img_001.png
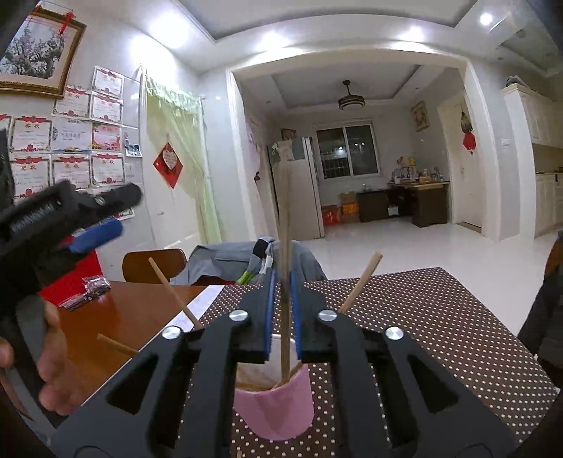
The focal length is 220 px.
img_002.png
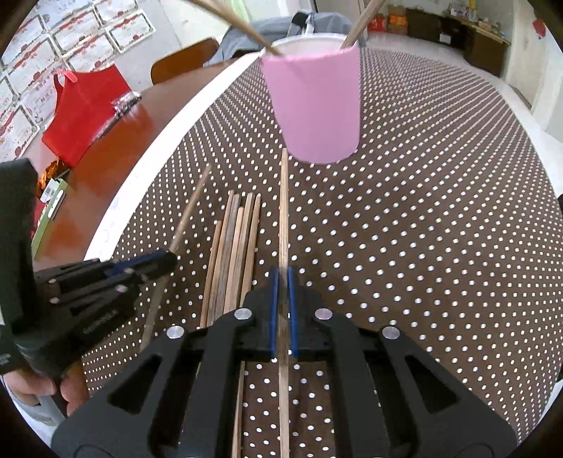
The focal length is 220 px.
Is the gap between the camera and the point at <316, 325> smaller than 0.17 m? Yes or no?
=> Yes.
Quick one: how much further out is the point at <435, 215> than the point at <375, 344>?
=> 0.10 m.
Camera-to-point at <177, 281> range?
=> 0.19 m.
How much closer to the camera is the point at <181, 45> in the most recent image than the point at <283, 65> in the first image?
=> 1.17 m.
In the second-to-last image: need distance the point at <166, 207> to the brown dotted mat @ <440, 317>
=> 1.84 m.
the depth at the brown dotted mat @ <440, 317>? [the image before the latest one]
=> 0.28 m.
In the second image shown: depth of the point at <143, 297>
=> 0.19 m.
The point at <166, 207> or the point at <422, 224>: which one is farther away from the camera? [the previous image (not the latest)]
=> The point at <422, 224>.
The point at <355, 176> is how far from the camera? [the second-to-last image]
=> 4.30 m.
